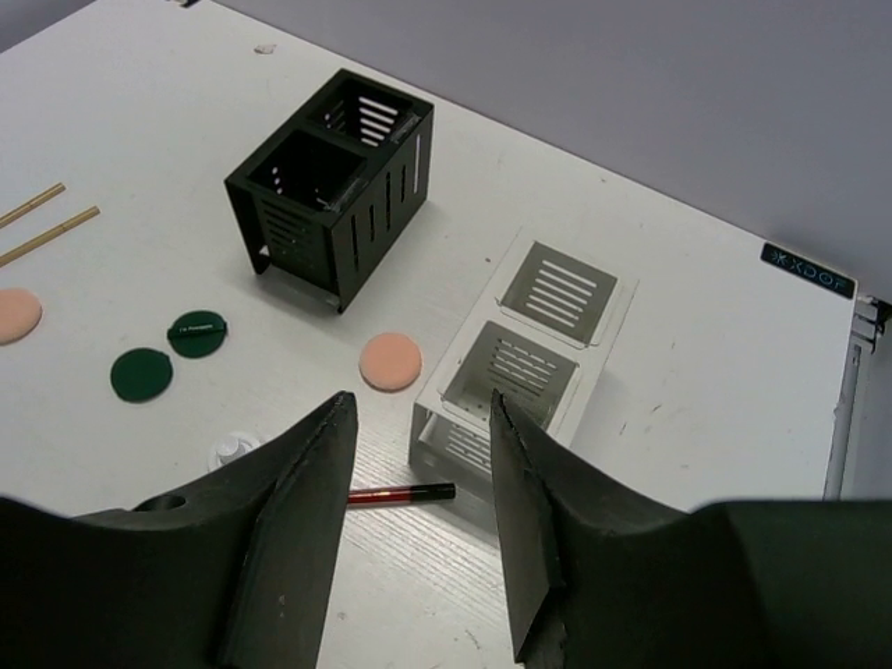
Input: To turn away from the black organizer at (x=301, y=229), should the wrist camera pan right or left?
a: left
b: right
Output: b: right
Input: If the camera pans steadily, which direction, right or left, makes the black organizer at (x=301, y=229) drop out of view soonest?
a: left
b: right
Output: b: right
